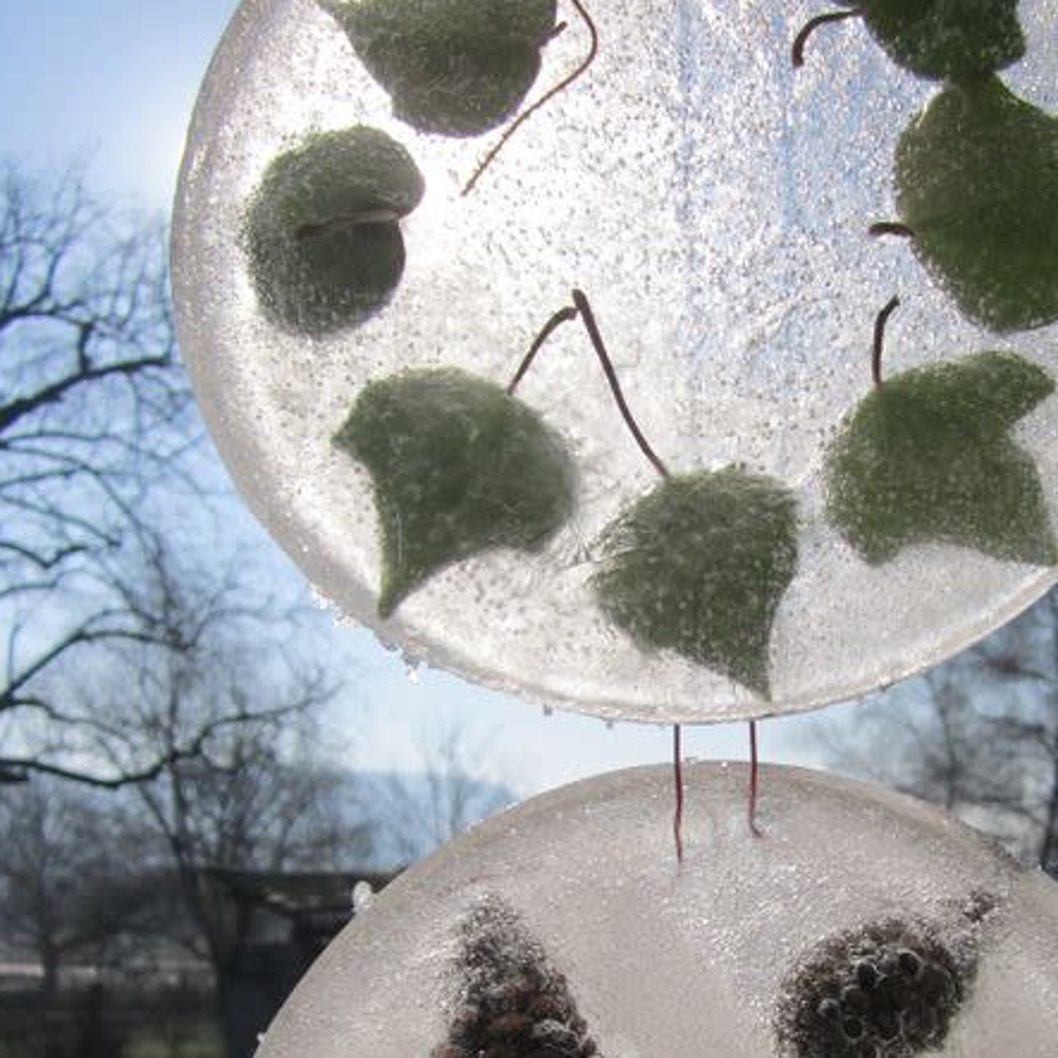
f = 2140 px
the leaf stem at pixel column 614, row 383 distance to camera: 0.384 m
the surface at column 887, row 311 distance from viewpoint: 0.390 m
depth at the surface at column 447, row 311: 0.386 m
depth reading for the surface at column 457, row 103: 0.381 m
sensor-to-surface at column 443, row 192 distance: 0.385 m
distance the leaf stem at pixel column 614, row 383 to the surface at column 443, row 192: 0.046 m
